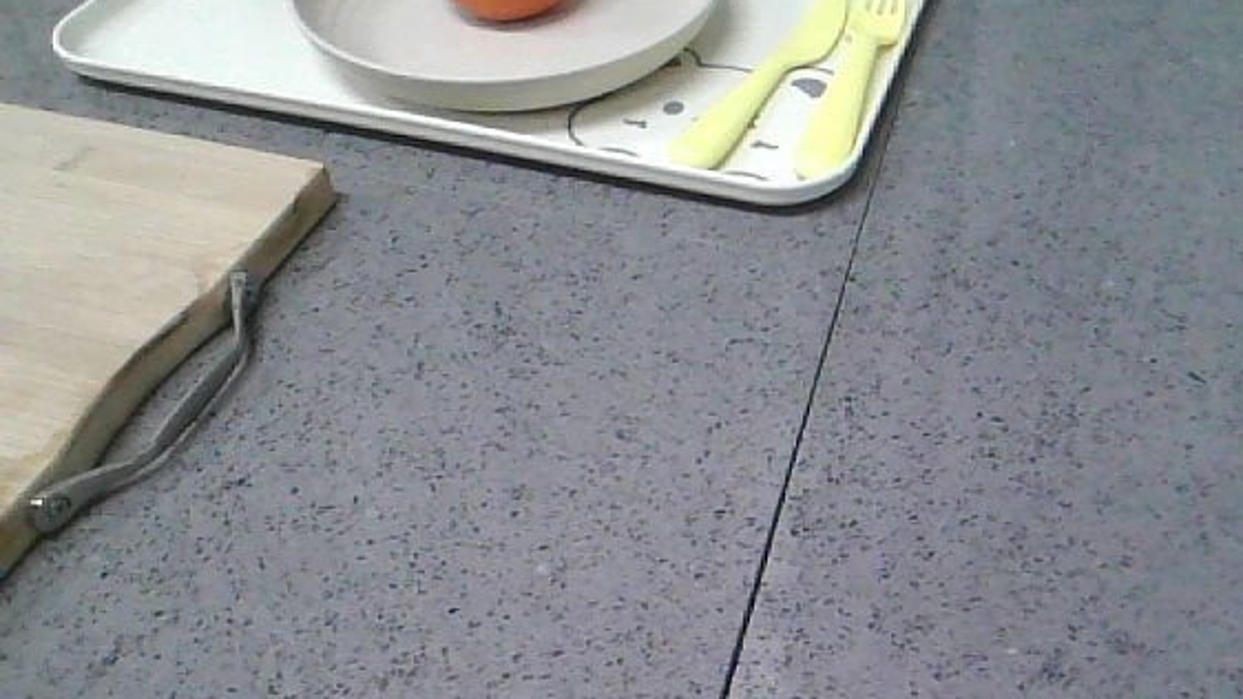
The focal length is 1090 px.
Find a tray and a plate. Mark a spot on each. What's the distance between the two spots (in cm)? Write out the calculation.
Tray: pixel (209, 45), depth ≈ 51.2 cm
Plate: pixel (405, 45), depth ≈ 51.2 cm
Gap in the image plane ≈ 9.1 cm
Depth gap = 51.2 - 51.2 = 0.0 cm
Distance = √(gap in the image plane² + depth gap²) = √(9.1² + 0.0²) = 9.1 cm
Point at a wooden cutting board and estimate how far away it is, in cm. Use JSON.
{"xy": [129, 224], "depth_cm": 40.5}
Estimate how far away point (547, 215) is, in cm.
43.3
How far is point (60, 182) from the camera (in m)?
0.424
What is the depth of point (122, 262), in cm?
39.0
